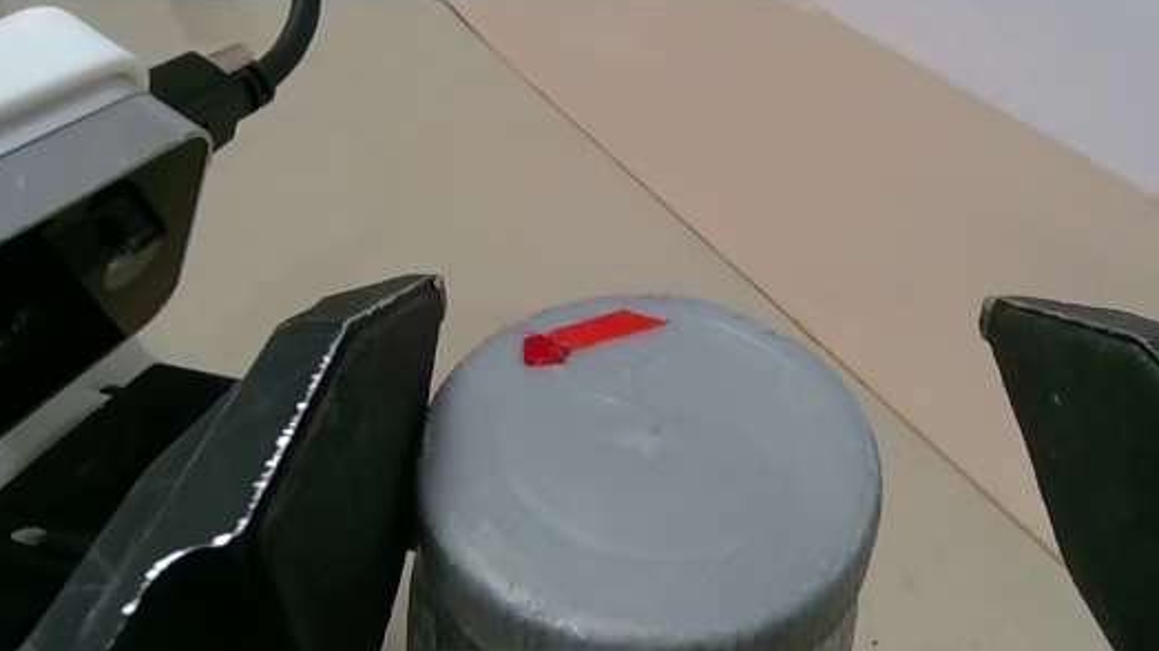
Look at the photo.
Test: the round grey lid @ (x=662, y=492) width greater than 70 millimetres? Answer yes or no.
No
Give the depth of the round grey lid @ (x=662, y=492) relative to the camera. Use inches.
3.0
